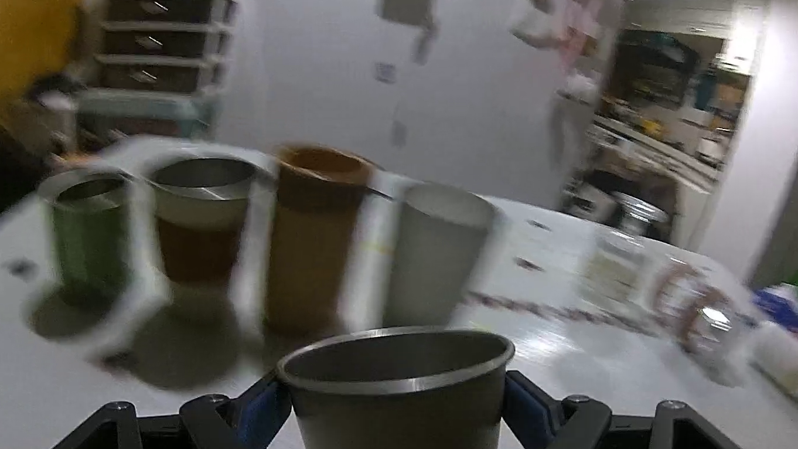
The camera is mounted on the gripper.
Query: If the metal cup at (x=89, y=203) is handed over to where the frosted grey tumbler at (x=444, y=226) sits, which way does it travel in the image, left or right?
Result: right
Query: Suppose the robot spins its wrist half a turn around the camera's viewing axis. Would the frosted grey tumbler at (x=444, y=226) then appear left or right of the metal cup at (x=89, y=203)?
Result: left
